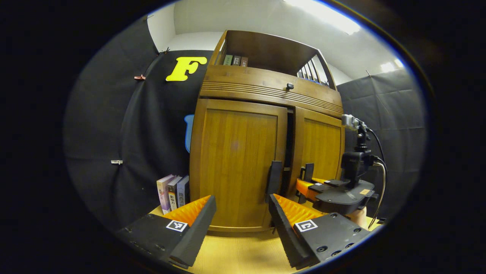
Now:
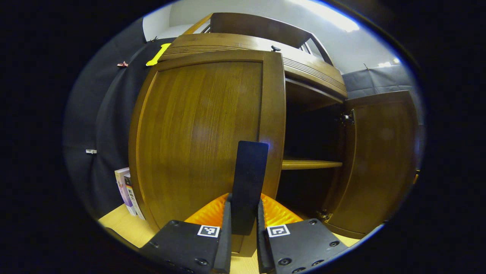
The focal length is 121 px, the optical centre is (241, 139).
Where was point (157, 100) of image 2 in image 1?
[211, 133]
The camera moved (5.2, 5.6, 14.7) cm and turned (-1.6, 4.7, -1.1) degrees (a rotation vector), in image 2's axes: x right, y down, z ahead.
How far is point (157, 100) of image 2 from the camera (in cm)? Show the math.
Same point in image 1: (211, 133)
Lens distortion: too large to triangulate
Depth: about 18.6 cm
